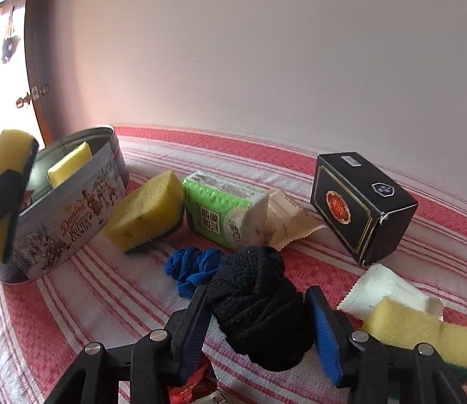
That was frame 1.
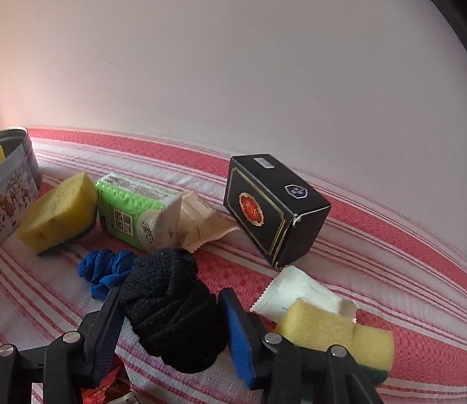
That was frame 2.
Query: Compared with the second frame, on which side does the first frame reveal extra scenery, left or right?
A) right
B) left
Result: B
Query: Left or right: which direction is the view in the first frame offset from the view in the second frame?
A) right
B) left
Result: B
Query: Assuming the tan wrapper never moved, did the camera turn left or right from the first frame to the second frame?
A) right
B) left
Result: A
